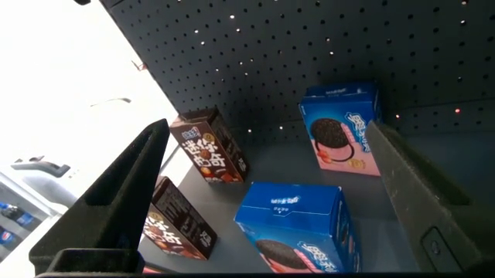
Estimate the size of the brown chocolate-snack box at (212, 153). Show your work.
Actual span ≈ 15.8 cm
Endpoints: (189, 111), (228, 182)
Span in the image = √((228 - 189)² + (182 - 111)²) = 81 px
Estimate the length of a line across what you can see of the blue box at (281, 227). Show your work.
Actual span ≈ 11.1 cm
Endpoints: (240, 227), (353, 227)
Span in the image = 353 - 240 = 113 px
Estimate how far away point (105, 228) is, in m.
0.070
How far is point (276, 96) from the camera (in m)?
0.454
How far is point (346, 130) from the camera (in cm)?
34.4
